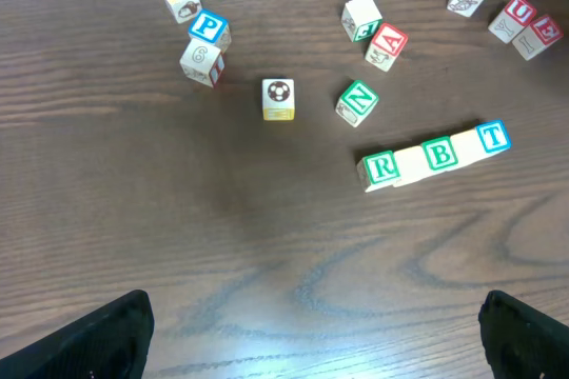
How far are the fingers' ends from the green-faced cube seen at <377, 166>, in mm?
about 240 mm

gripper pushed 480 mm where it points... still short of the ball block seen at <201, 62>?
nope

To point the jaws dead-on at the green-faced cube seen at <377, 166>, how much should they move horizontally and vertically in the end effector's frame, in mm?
60 mm right, 50 mm down

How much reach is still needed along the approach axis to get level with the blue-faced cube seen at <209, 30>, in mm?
about 293 mm

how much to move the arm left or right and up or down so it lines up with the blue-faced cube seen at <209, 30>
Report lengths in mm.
101 mm left, 66 mm up

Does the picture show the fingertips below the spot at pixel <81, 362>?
nope

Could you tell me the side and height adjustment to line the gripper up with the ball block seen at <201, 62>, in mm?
106 mm left, 38 mm up

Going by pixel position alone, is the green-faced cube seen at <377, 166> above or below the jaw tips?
above

